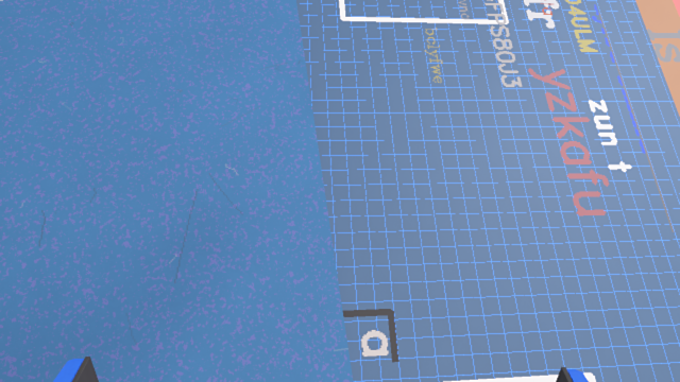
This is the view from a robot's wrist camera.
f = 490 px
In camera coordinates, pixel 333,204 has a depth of 27 centimetres.
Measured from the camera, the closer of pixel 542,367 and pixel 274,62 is pixel 542,367.
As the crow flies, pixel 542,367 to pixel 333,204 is 13 centimetres.
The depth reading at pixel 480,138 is 29 centimetres.
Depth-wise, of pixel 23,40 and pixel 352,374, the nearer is pixel 352,374.
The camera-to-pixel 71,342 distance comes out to 23 centimetres.
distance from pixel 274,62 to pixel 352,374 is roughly 18 centimetres
